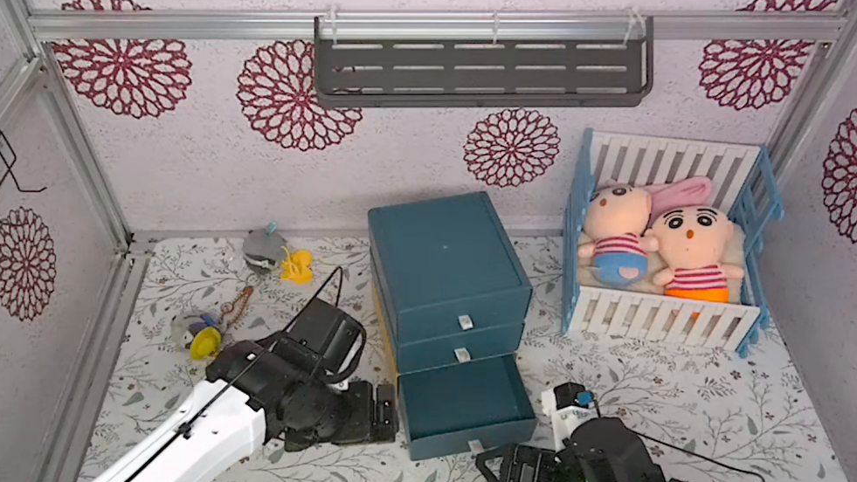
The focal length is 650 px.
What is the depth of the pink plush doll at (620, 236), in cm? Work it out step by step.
Endpoints: (610, 285), (629, 187)
Real size ≈ 16.6 cm
Size in pixels = √((629 - 610)² + (285 - 187)²) = 100 px
Distance = focal length · real size / size in pixels = 650 · 16.6 / 100 = 107.9 cm
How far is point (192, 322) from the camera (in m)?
1.040
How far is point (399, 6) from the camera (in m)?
0.948
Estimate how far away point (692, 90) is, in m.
1.070
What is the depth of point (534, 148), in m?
1.159
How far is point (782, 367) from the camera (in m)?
1.056
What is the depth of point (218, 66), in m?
1.018
